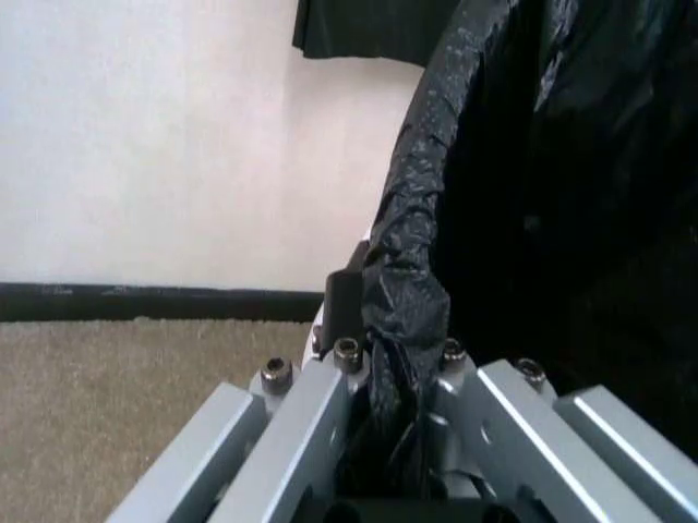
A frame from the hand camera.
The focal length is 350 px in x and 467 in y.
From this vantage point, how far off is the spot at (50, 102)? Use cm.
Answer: 31.9 cm.
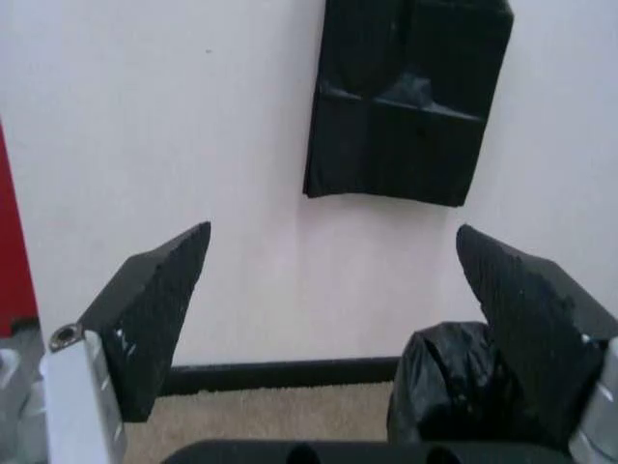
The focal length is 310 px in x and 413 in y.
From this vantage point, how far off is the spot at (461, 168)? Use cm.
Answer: 54.8 cm.
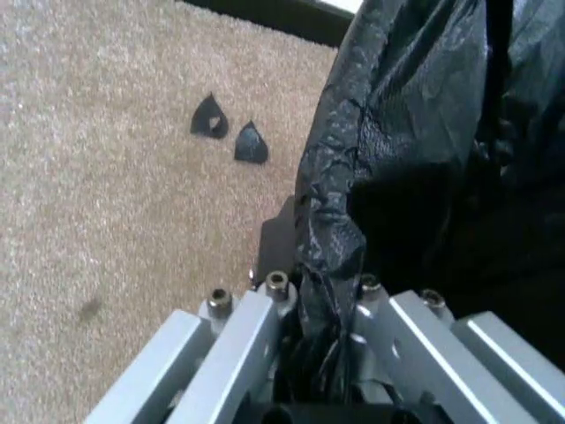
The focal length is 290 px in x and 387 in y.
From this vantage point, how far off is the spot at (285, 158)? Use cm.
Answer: 39.6 cm.
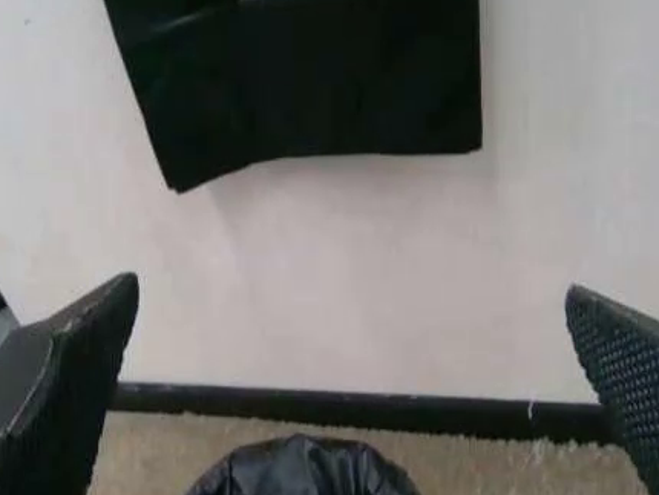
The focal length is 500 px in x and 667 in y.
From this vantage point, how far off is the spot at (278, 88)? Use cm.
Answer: 45.1 cm.
